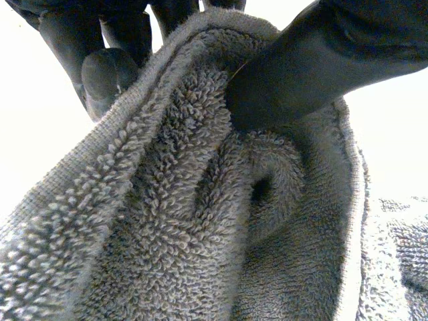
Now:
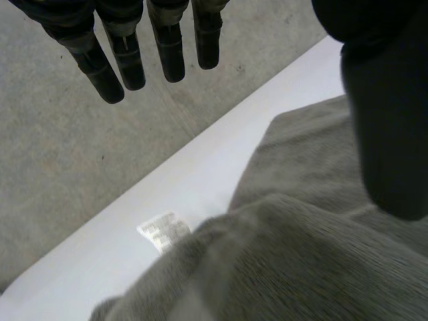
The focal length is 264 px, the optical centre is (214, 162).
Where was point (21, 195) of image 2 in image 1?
out of view
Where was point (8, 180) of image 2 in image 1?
out of view
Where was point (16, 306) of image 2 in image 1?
out of view
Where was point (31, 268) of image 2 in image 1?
out of view
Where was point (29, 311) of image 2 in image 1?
out of view
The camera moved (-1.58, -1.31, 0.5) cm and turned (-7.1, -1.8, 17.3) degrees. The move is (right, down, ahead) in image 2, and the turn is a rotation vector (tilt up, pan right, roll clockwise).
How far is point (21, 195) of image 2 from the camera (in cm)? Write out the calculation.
Match in image 1: out of view, so can't triangulate
Estimated depth ≈ 56.5 cm
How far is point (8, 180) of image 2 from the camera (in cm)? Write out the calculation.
Match in image 1: out of view, so can't triangulate
Estimated depth ≈ 55.0 cm
